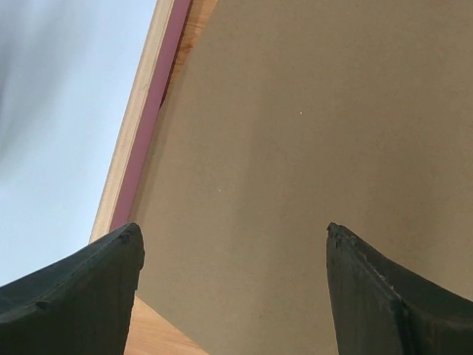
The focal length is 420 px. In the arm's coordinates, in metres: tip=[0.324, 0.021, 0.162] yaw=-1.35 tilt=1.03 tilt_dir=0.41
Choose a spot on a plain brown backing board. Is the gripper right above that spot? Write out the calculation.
Plain brown backing board: pixel (415, 99)
Spot straight below the gripper: (303, 236)
Offset right in the picture ≈ 0.076 m
Offset up in the picture ≈ 0.087 m
Picture right, in the arm's axes = (cos(yaw), sin(yaw)) = (cos(-1.35), sin(-1.35)) = (0.219, -0.976)
Picture up, in the arm's axes = (-sin(yaw), cos(yaw)) = (0.976, 0.219)
Move = offset right · picture right + offset up · picture up = 0.076 · (0.219, -0.976) + 0.087 · (0.976, 0.219) = (0.102, -0.055) m
Target = tip + move = (0.324, 0.021) + (0.102, -0.055) = (0.426, -0.034) m
Distance to move = √(0.102² + (-0.055)²) = 0.116 m
Lined up (within 0.02 m)? 0.116 ≥ 0.02, so no
